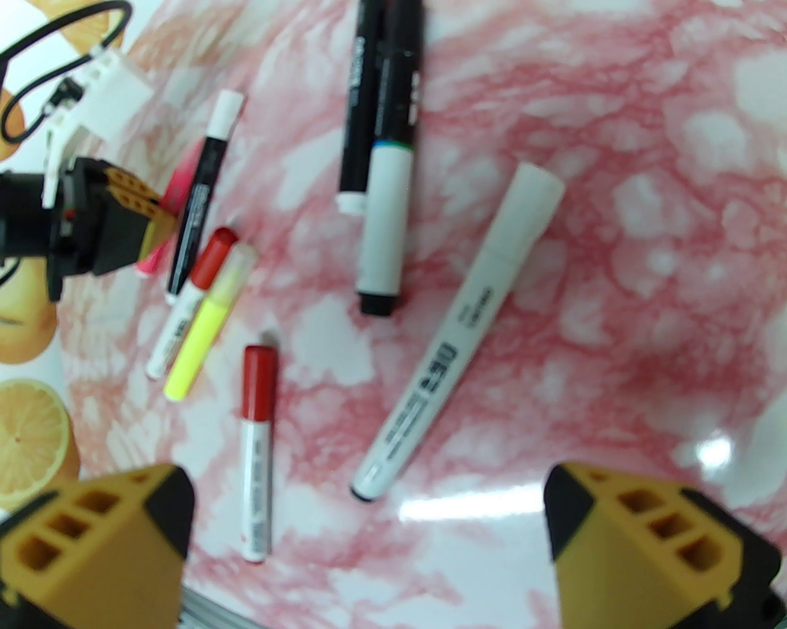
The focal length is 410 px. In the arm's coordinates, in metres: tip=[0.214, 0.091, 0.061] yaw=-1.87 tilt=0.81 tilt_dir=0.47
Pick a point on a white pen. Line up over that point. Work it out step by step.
White pen: pixel (458, 332)
Where the gripper would land: (477, 438)
Error right in the image ~ -0.001 m
Error up in the image ~ 0.041 m
Image right, in the arm's axes = (cos(yaw), sin(yaw)) = (cos(-1.87), sin(-1.87)) = (-0.295, -0.956)
Image up, in the arm's axes = (-sin(yaw), cos(yaw)) = (0.956, -0.295)
Move = error right * image right + error up * image up = -0.001 * (-0.295, -0.956) + 0.041 * (0.956, -0.295) = (0.039, -0.011) m
Goal = tip + move = (0.214, 0.091) + (0.039, -0.011) = (0.253, 0.080) m
Distance to move = sqrt(0.039**2 + (-0.011)**2) = 0.041 m
Lined up to begin with (within 0.02 m)? 0.041 >= 0.02, so no
